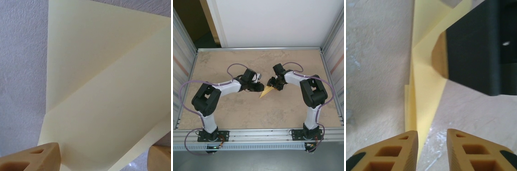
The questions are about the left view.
### How far apart sideways are the gripper tips and the plane at (135, 91), and in what direction?
right: 1.2 cm

### Tell me the distance between the camera and the plane at (135, 91).
[A] 15.2 cm
[B] 7.7 cm
[C] 30.0 cm
B

